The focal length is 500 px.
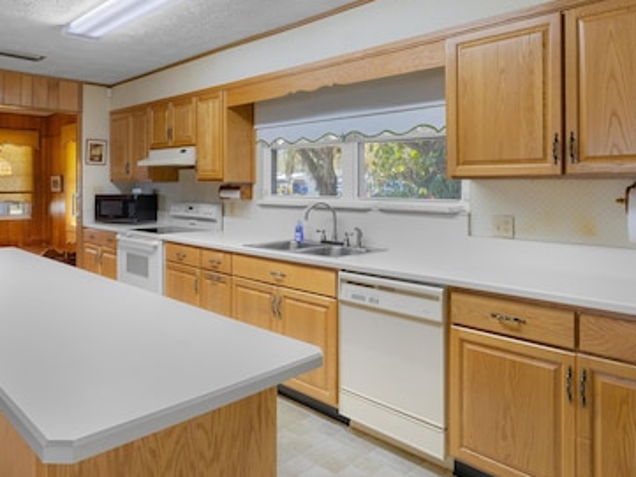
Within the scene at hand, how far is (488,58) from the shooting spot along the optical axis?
2316mm

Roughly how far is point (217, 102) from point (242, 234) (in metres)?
1.09

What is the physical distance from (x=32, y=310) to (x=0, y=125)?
20.7 feet

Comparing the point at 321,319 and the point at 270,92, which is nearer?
the point at 321,319

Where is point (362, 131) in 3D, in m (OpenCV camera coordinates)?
(0.27, -0.69, 3.18)

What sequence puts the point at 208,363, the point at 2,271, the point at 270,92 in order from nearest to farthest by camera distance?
the point at 208,363 < the point at 2,271 < the point at 270,92

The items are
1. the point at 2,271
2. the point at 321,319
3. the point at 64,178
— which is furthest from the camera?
the point at 64,178

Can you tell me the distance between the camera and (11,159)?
6698mm

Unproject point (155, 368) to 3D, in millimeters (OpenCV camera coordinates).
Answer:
(-342, 270, 1054)

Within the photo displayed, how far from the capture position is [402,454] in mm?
2556

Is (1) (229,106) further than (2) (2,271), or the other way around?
(1) (229,106)

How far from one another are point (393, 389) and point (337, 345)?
0.38 meters

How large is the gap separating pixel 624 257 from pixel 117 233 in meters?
3.79

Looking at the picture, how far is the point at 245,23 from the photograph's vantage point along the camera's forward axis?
3239 millimetres

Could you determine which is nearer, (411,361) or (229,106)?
(411,361)

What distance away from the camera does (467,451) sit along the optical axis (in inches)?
89.7

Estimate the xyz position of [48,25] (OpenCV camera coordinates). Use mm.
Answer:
(-1852, -1460, 3193)

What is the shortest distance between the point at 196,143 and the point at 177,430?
3.30 m

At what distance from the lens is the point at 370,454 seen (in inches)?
100

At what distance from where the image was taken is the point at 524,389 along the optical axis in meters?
2.08

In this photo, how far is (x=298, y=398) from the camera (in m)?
3.10

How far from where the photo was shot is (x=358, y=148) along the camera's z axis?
10.9 feet

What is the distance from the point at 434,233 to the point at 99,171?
3802 mm
